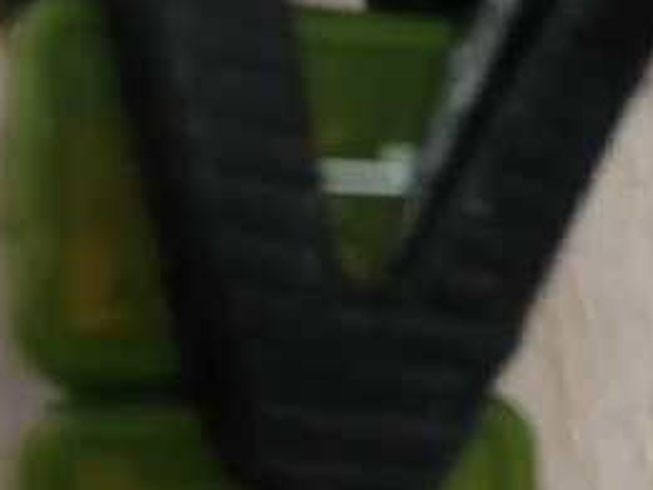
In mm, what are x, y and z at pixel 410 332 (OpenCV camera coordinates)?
(6, 6, 85)

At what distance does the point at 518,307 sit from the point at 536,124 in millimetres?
13

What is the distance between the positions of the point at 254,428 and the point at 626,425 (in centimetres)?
32.8

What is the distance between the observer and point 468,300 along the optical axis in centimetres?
8.6

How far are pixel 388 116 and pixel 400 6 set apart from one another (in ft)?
0.132

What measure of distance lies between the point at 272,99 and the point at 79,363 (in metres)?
0.021

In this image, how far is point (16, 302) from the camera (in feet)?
0.270

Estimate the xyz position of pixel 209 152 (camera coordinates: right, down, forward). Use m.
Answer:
(-0.007, -0.006, 0.079)

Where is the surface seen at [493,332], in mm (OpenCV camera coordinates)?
(11, 6, 87)

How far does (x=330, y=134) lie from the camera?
0.305ft

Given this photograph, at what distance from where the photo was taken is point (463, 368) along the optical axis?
8.6cm

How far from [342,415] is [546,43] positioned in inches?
1.13

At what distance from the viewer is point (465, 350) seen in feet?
0.283

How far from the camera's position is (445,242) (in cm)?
8.5

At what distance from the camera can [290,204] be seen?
8.1 cm

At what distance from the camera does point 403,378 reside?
0.085m

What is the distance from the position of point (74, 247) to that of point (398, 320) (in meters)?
0.022

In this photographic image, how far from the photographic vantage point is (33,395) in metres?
0.255
